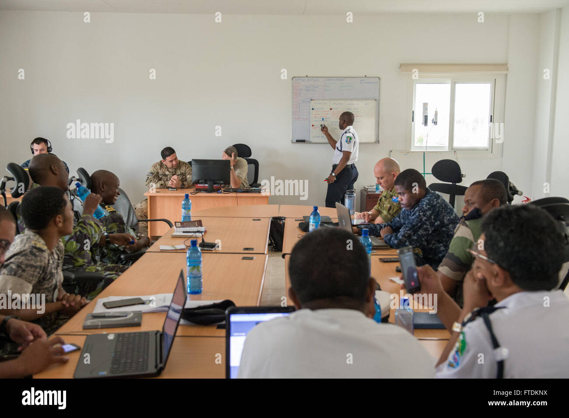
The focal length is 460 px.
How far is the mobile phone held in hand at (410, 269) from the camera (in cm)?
159.2
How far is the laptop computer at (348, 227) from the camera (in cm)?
293.9
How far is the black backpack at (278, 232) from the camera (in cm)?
457.8
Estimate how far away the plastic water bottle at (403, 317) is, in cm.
163.6
